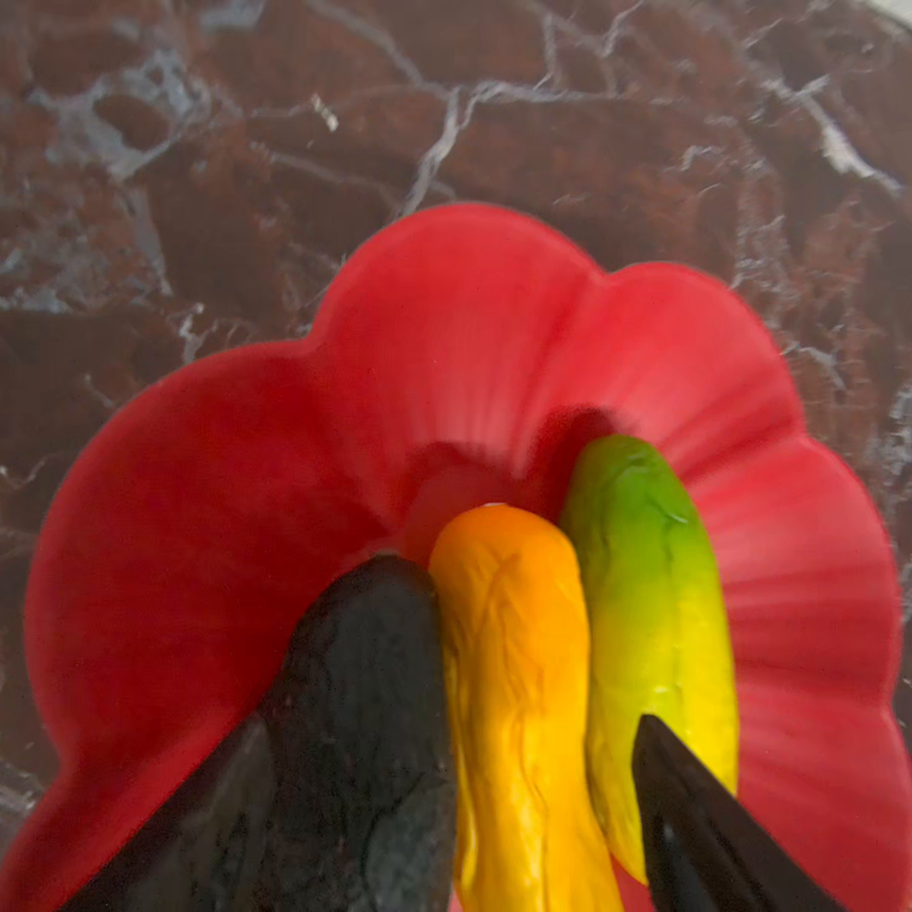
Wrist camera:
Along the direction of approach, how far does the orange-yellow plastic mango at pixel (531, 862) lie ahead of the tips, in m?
0.010 meters
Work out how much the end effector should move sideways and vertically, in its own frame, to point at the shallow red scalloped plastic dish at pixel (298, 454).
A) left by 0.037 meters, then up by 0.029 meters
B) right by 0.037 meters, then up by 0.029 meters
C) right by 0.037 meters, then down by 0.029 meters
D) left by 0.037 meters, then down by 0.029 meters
A
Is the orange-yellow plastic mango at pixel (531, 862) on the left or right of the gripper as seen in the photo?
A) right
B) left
A
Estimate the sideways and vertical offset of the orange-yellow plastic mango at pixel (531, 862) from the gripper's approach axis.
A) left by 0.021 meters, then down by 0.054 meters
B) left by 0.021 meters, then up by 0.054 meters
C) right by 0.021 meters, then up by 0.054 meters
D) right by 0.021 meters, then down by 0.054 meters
D
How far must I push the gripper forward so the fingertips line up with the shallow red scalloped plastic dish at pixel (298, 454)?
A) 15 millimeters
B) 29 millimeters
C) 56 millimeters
C
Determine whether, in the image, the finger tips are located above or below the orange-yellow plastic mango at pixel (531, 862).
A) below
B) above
B
